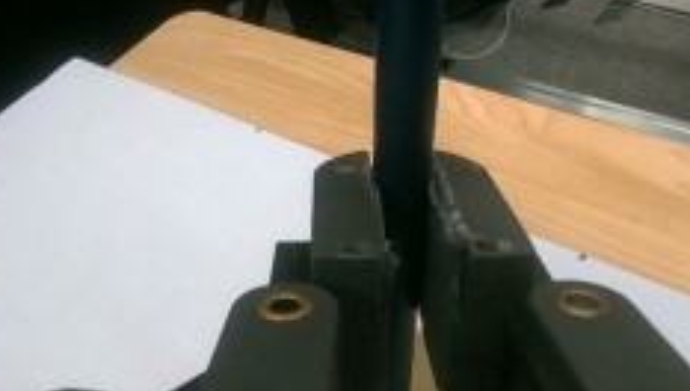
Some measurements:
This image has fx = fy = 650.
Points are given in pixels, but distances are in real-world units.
| est. distance the spot at pixel 259,276 to the spot at pixel 667,81 | 1.3 metres. |
| the spot at pixel 667,81 rearward offset from the spot at pixel 214,309 | 1.1 metres. |
| the spot at pixel 214,309 distance from the spot at pixel 664,93 | 1.3 metres. |
| lens-to-spot at pixel 614,19 distance | 1.5 metres. |
| farther target (the spot at pixel 259,276, the spot at pixel 664,93) | The spot at pixel 664,93. |
| camera proximity the spot at pixel 457,39 vs the spot at pixel 226,191 | The spot at pixel 226,191. |
